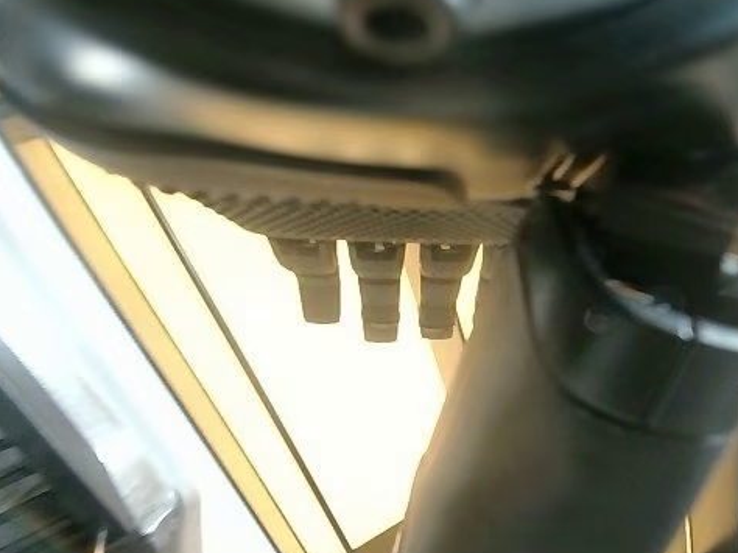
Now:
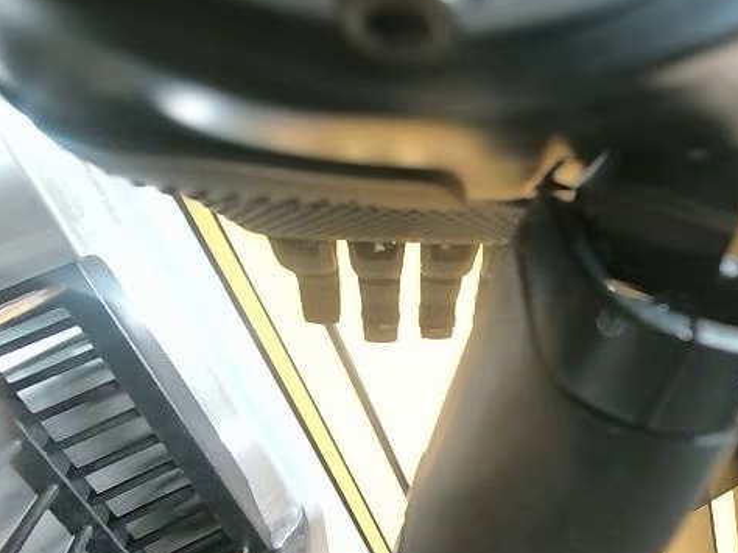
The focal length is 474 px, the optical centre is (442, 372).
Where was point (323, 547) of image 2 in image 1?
[196, 528]
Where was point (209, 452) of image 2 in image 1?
[56, 430]
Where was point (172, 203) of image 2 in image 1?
[8, 154]
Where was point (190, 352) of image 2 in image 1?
[31, 320]
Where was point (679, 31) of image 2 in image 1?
on the gripper
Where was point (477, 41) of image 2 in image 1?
on the gripper
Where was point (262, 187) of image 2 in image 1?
on the gripper
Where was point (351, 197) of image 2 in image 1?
on the gripper
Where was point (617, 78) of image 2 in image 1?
on the gripper
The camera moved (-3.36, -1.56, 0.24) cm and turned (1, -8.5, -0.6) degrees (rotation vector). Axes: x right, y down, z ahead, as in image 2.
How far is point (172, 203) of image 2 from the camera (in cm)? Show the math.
Same point in image 1: (8, 154)
Lens distortion: small
With the camera's turn undone = (8, 154) rotated by (-1, 8.5, 0.6) degrees = (127, 184)
Disparity in x = 127 - 172 = -45 px
Pixels from centre = 127 - 442 = -315 px
Depth = (focal length · move right - pixels from centre · move ahead) / disparity = (474 · (-3.36) - (-315) · 0.24) / (-45) = (-1592.64 - (-75.6)) / (-45) = -1517.04 / (-45) = 33.7 cm
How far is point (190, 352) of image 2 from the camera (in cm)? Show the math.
Same point in image 1: (31, 320)
Lens distortion: small
With the camera's turn undone = (31, 320) rotated by (-1, 8.5, 0.6) degrees = (142, 330)
Disparity in x = 142 - 190 = -48 px
Pixels from centre = 142 - 442 = -300 px
Depth = (focal length · move right - pixels from centre · move ahead) / disparity = (474 · (-3.36) - (-300) · 0.24) / (-48) = (-1592.64 - (-72)) / (-48) = -1520.64 / (-48) = 31.7 cm
